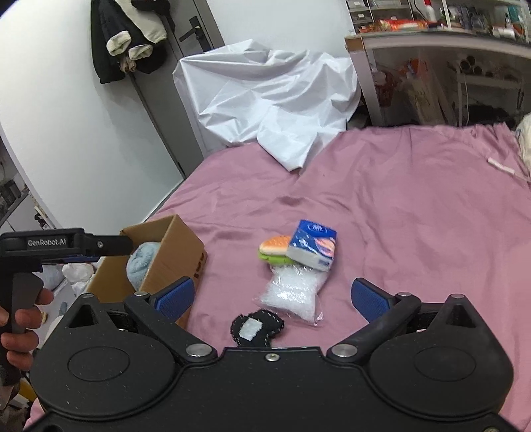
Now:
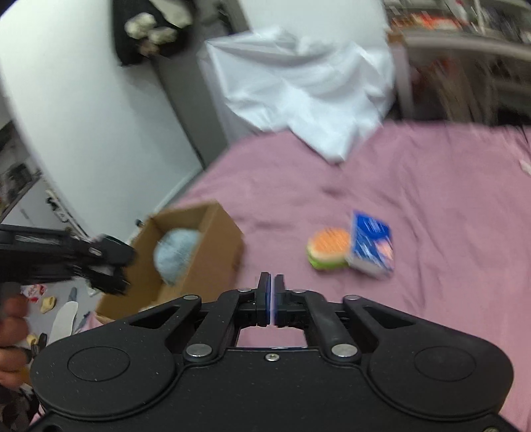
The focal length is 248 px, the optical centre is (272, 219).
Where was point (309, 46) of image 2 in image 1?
[277, 56]
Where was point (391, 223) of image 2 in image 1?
[341, 228]
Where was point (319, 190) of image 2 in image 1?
[277, 199]
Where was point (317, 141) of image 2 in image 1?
[279, 151]
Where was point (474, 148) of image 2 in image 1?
[437, 147]
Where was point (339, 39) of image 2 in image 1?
[309, 48]
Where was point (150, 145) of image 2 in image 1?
[132, 159]
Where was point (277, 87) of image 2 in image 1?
[246, 100]
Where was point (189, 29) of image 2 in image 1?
[164, 44]
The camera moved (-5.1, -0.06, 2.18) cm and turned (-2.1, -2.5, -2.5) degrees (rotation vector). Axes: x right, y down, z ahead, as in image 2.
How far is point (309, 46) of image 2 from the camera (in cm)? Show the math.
In image 1: (277, 56)
Lens distortion: too large to triangulate
Depth by eye ≈ 72.4 cm
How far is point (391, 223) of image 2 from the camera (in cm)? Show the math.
In image 1: (341, 228)
Lens distortion: too large to triangulate
Depth by eye ≈ 30.9 cm
